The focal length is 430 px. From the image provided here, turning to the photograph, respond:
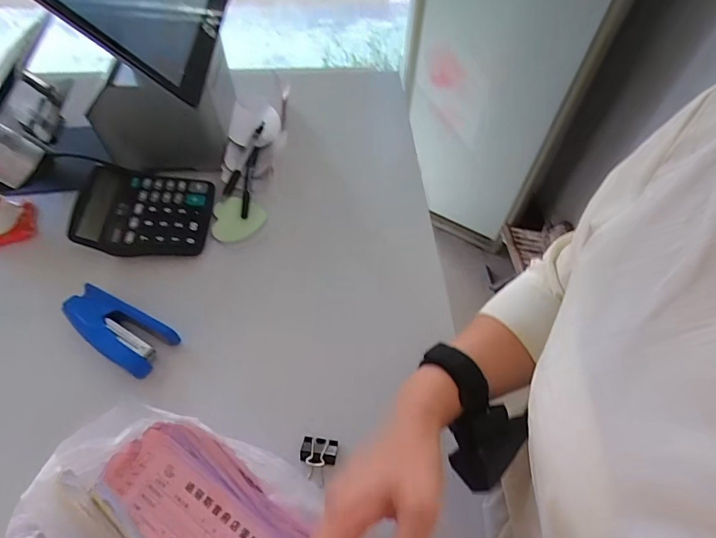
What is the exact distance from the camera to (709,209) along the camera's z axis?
0.197 metres

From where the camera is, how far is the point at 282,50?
7.053 ft

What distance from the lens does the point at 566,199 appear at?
1.419 m

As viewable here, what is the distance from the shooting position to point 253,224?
0.534m

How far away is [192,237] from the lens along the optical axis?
19.80 inches

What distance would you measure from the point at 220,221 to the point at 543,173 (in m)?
1.216

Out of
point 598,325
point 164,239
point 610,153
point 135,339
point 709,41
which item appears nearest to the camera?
point 598,325

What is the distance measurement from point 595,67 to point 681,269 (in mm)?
1076

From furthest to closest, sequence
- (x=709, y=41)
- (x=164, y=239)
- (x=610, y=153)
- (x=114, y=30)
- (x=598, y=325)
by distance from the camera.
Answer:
(x=610, y=153), (x=114, y=30), (x=709, y=41), (x=164, y=239), (x=598, y=325)

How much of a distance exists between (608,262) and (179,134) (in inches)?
19.31

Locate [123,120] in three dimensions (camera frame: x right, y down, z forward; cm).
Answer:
(-27.9, -17.7, 50.7)

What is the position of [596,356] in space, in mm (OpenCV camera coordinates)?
(121, 44, 216)

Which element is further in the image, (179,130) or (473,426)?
(179,130)

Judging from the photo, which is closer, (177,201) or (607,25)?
(177,201)

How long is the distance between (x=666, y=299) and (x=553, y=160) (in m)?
1.343

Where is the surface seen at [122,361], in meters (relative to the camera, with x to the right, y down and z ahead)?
(-0.227, 0.089, 0.412)

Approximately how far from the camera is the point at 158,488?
351 millimetres

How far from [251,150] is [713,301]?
0.532 m

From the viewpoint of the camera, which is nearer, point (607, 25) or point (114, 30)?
point (607, 25)

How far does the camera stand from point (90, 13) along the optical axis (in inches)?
44.46

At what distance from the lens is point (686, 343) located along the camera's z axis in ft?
0.609

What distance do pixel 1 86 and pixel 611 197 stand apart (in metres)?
0.581

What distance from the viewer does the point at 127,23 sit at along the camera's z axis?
1084 mm
